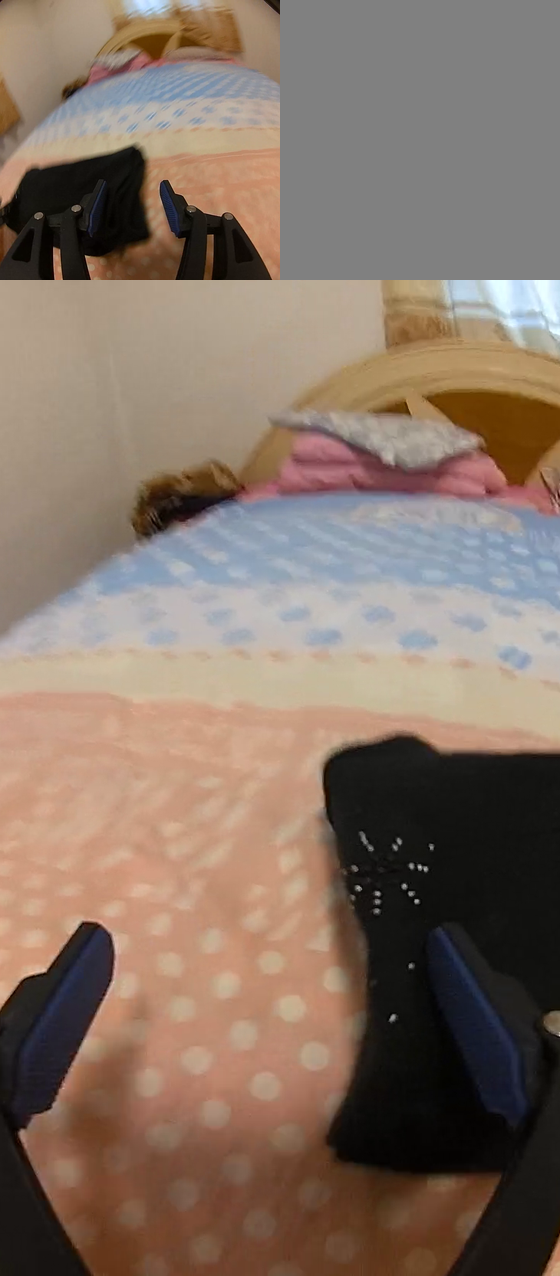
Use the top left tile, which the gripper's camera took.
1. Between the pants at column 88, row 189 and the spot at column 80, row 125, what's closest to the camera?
the pants at column 88, row 189
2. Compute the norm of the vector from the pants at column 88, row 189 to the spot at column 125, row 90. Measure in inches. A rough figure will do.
20in
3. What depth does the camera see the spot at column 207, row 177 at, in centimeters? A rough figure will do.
15cm
